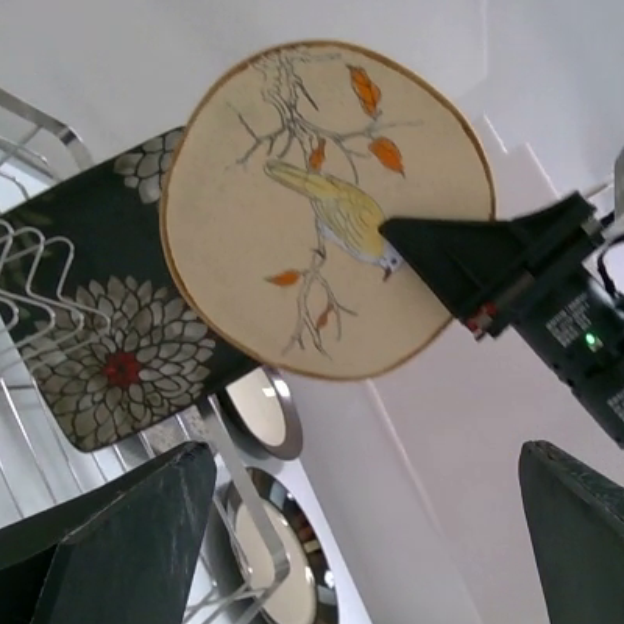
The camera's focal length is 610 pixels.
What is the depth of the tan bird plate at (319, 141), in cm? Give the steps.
True size ≈ 19.7 cm
Edges: (261, 358), (387, 59)
Size in the image = √((387 − 261)² + (358 − 59)²) = 324 px
Depth = focal length × true size / size in the image = 610 × 19.7 / 324 = 37.1 cm
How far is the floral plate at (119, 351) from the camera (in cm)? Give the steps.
True size ≈ 19.4 cm
Edges: (71, 177), (178, 411)
Size in the image = √((178 − 71)² + (411 − 177)²) = 257 px
Depth = focal length × true size / size in the image = 610 × 19.4 / 257 = 46.0 cm
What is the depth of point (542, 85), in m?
1.08
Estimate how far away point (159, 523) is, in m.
0.11
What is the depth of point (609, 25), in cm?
101.4
